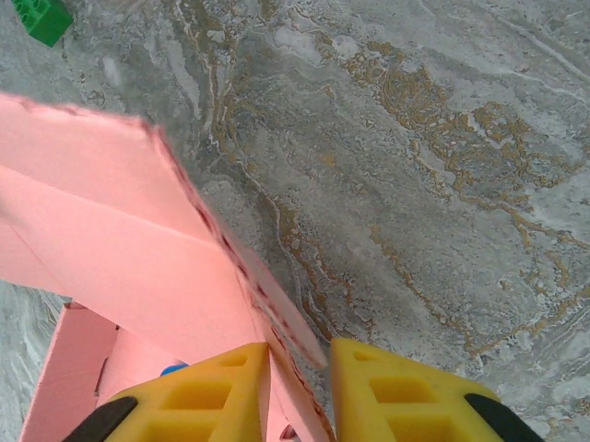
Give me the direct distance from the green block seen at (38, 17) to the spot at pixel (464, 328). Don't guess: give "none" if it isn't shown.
roughly 38.3cm
